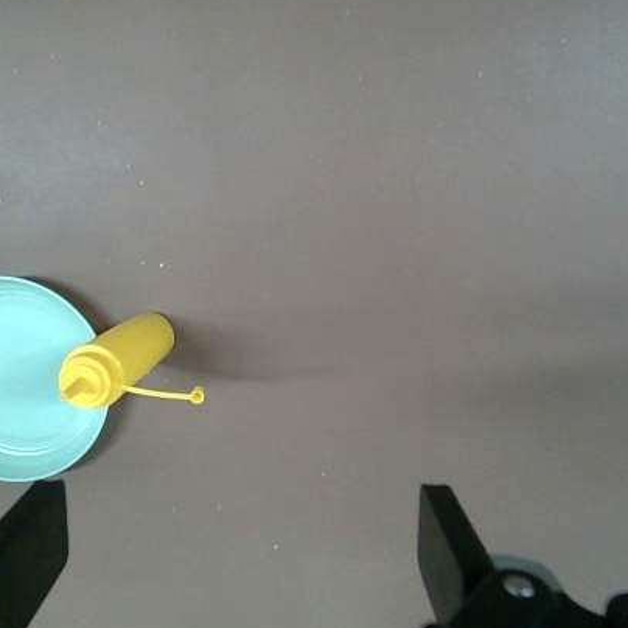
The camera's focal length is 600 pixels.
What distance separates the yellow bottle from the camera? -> Its depth is about 42.2 cm.
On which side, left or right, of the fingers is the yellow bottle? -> Looks like left.
